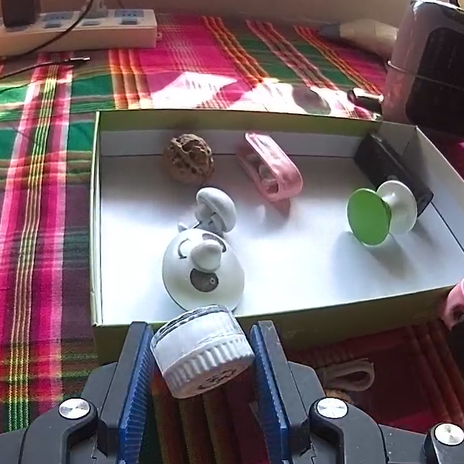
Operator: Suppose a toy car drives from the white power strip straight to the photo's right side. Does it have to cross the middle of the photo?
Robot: Yes.
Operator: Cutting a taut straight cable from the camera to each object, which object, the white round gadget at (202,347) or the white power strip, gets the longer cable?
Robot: The white power strip.
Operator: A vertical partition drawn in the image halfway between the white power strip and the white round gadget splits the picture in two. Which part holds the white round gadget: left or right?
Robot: Right.
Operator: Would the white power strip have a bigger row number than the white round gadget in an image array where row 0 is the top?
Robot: No.
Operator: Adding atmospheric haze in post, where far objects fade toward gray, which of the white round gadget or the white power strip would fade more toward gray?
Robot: The white power strip.
